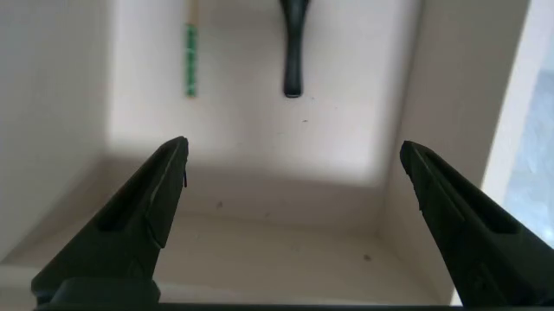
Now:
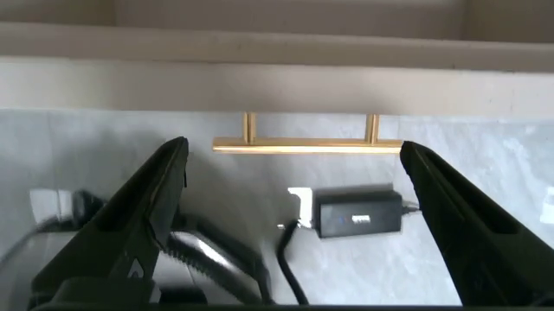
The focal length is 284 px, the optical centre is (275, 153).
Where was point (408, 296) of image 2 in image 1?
out of view
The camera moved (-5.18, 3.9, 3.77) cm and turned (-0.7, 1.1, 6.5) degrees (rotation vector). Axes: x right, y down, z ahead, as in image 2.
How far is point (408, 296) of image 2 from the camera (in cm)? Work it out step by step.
Match in image 1: out of view, so can't triangulate
Estimated depth ≈ 77.9 cm
